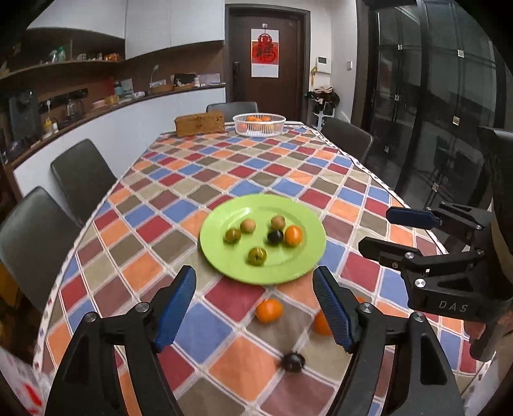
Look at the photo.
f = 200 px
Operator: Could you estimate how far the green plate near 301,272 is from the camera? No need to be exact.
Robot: about 27cm
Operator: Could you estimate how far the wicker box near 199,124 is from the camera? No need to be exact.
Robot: about 88cm
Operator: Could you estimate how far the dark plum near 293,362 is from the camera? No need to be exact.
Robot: about 17cm
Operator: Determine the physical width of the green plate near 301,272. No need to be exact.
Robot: about 22cm
